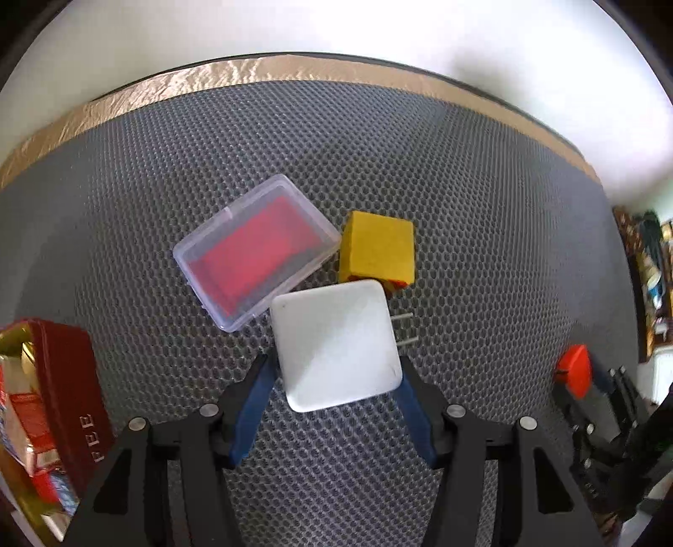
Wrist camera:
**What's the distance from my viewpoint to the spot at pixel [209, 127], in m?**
0.143 m.

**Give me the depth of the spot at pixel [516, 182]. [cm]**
17.4 cm.

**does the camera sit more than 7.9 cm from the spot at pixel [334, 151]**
Yes.

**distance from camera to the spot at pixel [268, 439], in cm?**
10.8 cm.

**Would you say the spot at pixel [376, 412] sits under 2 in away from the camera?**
No.

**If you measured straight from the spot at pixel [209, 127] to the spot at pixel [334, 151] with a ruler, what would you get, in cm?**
9.4 cm.

